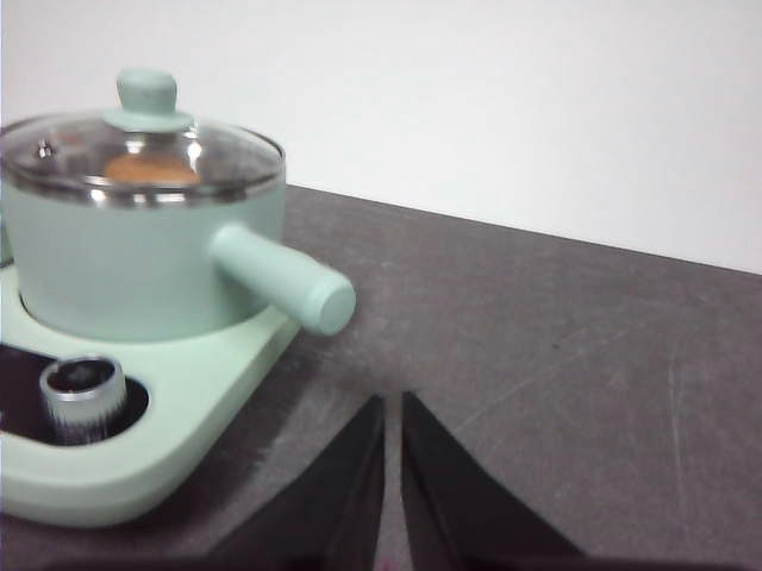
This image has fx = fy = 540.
To get the potato out of the picture by the shortest sideways route, do I slide it right or left?
Answer: left
If the camera wanted to lean toward the potato, which way would it lean, right or left?
Answer: left
